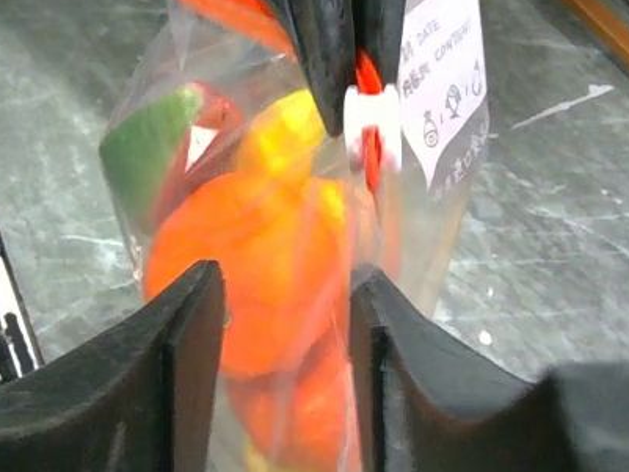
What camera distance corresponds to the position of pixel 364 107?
14.4cm

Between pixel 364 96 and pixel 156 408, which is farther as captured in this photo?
pixel 364 96

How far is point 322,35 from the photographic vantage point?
137 millimetres

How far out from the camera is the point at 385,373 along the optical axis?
0.092 metres

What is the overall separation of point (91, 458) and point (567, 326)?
1.251 ft

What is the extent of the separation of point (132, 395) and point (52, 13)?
0.445 metres

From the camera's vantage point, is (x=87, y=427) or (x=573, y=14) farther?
(x=573, y=14)

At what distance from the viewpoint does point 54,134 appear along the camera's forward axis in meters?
0.415

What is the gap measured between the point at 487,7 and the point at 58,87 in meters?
0.326

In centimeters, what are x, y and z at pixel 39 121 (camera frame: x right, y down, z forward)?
(-17.1, -7.1, 41.7)

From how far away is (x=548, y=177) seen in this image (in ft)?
1.495

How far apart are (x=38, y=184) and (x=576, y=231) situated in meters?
0.335

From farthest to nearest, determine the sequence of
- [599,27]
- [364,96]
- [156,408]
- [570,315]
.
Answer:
[599,27] → [570,315] → [364,96] → [156,408]

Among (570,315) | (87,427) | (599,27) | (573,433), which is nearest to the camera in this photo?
(573,433)

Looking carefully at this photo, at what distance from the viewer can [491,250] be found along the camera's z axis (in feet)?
1.386

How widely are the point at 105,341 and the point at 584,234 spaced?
0.395 metres

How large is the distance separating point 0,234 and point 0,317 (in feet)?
0.165

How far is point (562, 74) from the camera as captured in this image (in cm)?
50.2

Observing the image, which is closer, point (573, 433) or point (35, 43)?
point (573, 433)

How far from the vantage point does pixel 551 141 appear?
47.0 cm

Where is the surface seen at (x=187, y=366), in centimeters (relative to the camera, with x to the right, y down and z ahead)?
(-2.0, 2.0, 10.9)

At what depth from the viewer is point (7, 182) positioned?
39.5 cm

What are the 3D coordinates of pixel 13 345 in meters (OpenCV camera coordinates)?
(-0.156, 0.056, 0.353)
